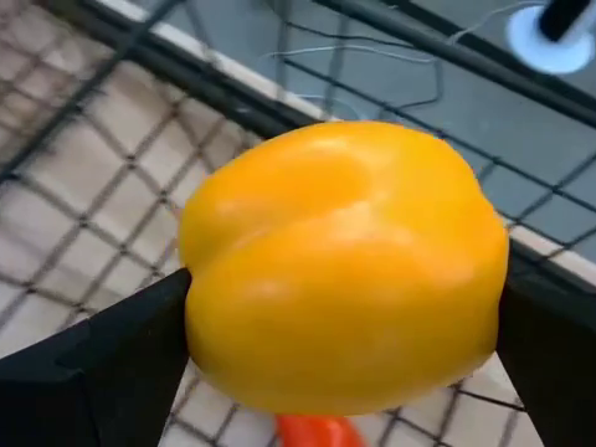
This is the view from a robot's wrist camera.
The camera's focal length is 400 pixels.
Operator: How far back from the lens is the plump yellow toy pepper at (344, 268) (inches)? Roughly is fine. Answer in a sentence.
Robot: The plump yellow toy pepper at (344, 268) appears at a camera distance of 3 in.
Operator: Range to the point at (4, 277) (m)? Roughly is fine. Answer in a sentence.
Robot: The distance from the camera to the point at (4, 277) is 0.24 m.
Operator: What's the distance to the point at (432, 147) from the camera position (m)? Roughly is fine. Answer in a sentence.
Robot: From the viewpoint of this photo, the point at (432, 147) is 0.10 m away.
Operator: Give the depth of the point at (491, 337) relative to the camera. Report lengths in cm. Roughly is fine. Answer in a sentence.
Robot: The point at (491, 337) is at a depth of 9 cm.
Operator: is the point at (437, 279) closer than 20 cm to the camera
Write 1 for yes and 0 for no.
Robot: 1
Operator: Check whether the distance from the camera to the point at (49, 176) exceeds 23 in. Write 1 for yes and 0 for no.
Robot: 0
